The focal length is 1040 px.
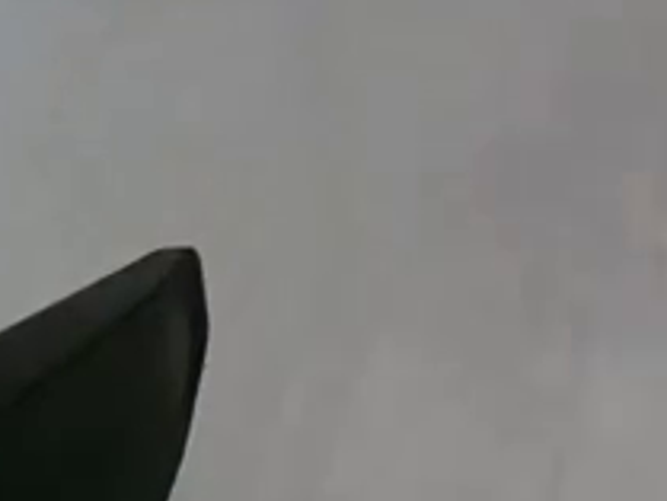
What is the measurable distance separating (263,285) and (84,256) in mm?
30

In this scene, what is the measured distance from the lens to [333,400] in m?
0.16

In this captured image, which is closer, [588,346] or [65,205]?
[588,346]

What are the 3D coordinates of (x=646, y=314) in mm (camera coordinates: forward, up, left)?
(160, -10, -49)

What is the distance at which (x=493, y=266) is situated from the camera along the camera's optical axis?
16.7cm

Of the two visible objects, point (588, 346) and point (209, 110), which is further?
point (209, 110)

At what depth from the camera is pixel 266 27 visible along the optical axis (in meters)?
0.20

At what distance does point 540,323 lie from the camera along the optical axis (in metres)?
0.16

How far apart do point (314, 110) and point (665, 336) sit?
73mm

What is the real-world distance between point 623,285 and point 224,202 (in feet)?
0.22

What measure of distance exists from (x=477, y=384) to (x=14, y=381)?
9.0 cm

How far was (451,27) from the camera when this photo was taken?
7.67 inches

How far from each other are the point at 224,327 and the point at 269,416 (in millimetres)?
17

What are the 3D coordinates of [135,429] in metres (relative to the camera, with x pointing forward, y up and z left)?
(0.095, -0.015, 0.017)

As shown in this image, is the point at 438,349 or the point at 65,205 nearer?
the point at 438,349

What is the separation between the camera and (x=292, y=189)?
0.18 meters

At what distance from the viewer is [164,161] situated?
0.602ft

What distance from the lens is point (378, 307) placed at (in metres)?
0.17

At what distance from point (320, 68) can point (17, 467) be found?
5.01 inches

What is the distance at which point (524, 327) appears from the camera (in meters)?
0.16

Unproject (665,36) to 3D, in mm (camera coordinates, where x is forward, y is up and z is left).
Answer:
(190, 41, -63)
